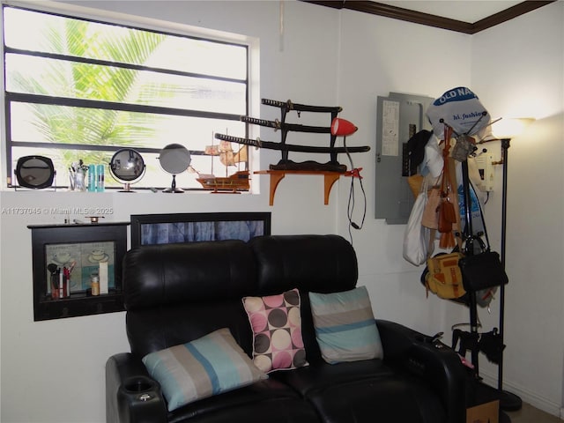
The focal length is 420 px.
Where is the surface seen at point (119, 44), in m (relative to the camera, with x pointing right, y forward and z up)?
(-1.06, 2.74, 1.09)

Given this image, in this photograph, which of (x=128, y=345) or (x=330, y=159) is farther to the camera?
(x=330, y=159)

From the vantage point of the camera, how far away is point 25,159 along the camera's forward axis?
7.66 feet

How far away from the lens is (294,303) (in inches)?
97.0

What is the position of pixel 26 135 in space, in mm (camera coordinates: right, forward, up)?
(-1532, 2516, 458)

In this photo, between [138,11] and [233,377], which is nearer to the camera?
[233,377]

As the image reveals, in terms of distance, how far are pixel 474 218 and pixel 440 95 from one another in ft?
3.64

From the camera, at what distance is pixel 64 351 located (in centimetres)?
240

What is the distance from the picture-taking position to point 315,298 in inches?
98.4

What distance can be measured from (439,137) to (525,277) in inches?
48.5

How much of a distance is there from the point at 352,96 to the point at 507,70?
4.17 ft

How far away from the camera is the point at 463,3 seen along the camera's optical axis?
3.20 m

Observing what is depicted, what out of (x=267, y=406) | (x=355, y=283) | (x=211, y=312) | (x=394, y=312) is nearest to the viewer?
(x=267, y=406)

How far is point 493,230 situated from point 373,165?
3.71 ft

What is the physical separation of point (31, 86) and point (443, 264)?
117 inches

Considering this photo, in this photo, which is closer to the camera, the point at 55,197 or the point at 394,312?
the point at 55,197

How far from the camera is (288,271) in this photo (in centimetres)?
256

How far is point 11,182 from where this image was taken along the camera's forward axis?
245cm

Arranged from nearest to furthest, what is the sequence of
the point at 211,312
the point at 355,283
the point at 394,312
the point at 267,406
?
the point at 267,406 < the point at 211,312 < the point at 355,283 < the point at 394,312

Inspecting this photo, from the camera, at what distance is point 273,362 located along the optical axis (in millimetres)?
2279

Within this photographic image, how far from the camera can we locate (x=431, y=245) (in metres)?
3.22

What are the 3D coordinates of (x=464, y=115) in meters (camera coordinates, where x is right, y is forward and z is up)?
(1.32, 3.03, 0.69)

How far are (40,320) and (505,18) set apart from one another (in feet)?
12.8
